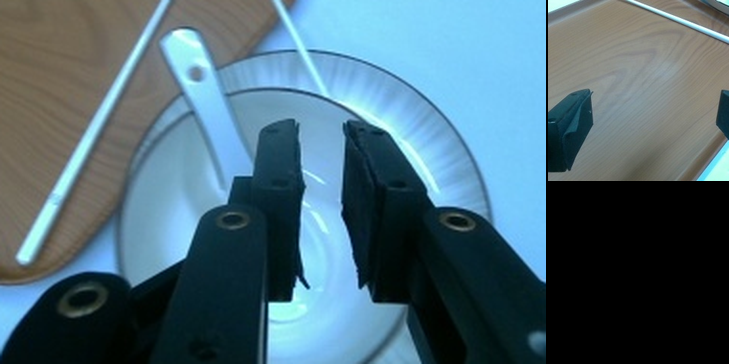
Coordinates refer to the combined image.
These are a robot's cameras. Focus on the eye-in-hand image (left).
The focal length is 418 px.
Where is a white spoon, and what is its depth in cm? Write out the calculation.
Position in the image: (197, 87)
Edge pixels: (195, 113), (224, 99)
Size in the image = √((224 − 195)² + (113 − 99)²) = 32 px
Real size ≈ 1.3 cm
Distance = focal length × real size ÷ size in the image = 418 × 1.3 ÷ 32 = 17.0 cm
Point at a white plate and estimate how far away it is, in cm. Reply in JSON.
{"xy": [443, 148], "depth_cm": 22.7}
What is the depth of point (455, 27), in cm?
28.9
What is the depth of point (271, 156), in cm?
8.6
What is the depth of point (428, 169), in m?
0.23
